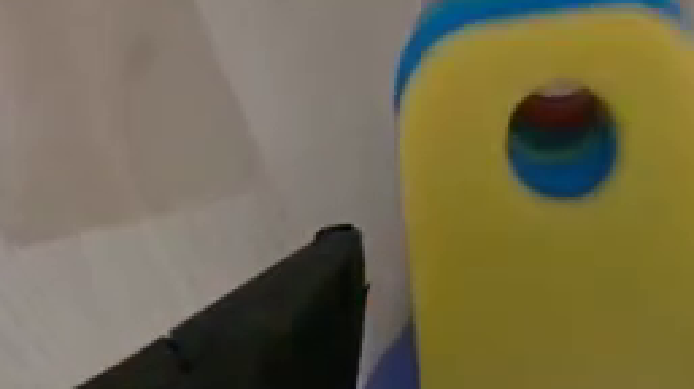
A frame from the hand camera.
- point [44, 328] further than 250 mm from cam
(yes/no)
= no
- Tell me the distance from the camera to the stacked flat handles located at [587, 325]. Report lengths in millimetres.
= 78
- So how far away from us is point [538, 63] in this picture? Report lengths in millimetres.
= 71
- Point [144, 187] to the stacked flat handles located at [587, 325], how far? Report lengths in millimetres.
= 91
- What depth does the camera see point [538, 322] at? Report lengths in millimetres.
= 78
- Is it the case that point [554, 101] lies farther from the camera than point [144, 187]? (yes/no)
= no
